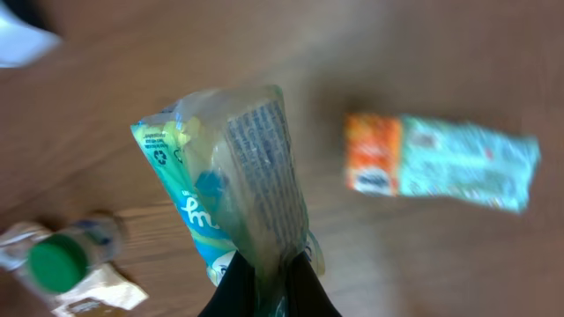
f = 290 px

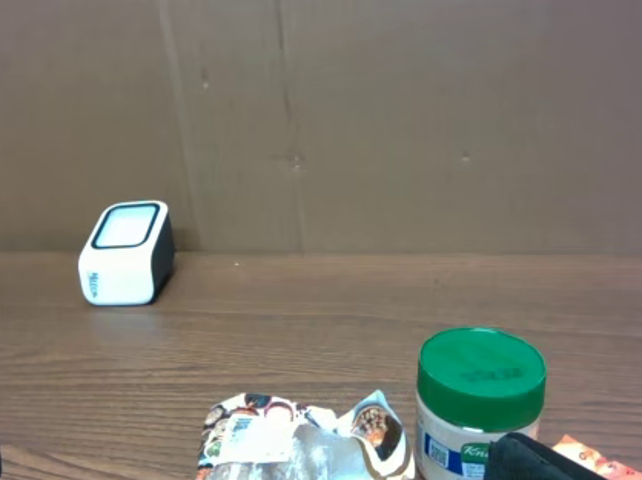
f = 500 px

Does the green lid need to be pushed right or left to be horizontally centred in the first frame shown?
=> right
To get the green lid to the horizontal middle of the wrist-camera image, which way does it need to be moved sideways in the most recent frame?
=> left
